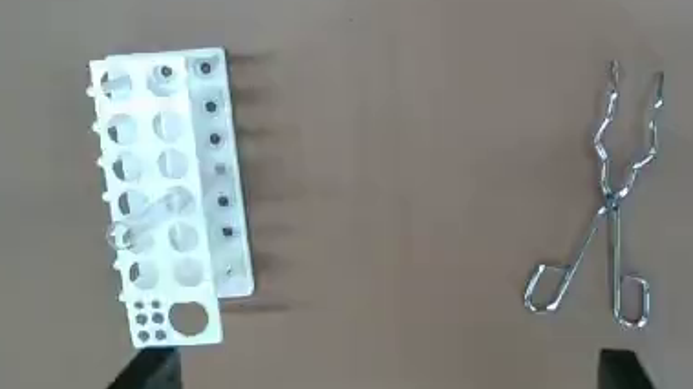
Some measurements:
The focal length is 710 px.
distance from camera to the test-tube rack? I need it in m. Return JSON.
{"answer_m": 0.522}

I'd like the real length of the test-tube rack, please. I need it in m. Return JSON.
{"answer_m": 0.222}

